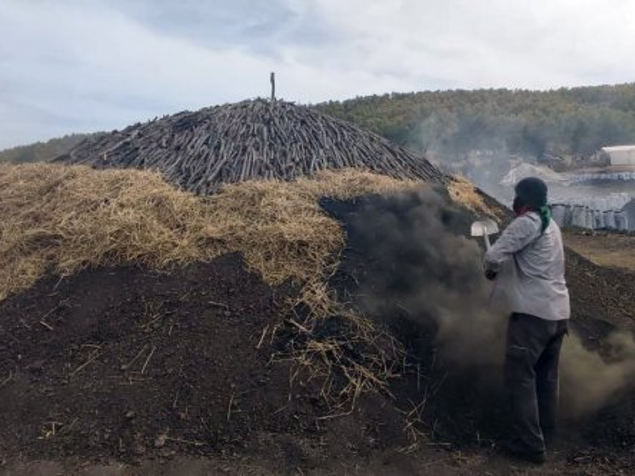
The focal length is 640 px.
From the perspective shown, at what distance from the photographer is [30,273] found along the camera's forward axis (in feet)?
18.2

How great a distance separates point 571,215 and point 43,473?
17.0 meters

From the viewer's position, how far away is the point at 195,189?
20.4ft

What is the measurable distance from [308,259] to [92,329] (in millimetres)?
1709

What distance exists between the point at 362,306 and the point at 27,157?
29438 millimetres

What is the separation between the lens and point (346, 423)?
4214 mm

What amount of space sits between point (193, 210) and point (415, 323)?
2.27 m

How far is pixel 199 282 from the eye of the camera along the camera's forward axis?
5.19 meters

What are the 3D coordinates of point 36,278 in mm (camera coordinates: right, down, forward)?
(-2292, 329, 5508)

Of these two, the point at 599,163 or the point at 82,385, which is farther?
the point at 599,163

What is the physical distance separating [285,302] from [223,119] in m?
3.28

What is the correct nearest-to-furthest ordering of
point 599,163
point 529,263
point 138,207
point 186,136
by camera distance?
point 529,263, point 138,207, point 186,136, point 599,163

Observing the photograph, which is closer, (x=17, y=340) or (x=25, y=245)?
(x=17, y=340)

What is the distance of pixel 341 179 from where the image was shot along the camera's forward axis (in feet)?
20.9

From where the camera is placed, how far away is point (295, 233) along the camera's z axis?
5436 millimetres

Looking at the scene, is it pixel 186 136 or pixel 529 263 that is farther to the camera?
pixel 186 136

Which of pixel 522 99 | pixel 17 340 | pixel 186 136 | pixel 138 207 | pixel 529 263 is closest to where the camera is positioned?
pixel 529 263

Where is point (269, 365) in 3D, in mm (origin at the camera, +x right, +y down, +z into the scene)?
(-329, 888, 4536)

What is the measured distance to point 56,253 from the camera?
5.70 m

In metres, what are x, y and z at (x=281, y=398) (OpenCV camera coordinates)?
(-0.24, 1.07, 4.34)

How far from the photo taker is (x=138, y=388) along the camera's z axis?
4433 mm

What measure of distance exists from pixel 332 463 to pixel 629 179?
25468mm

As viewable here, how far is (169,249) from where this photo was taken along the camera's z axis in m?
5.45
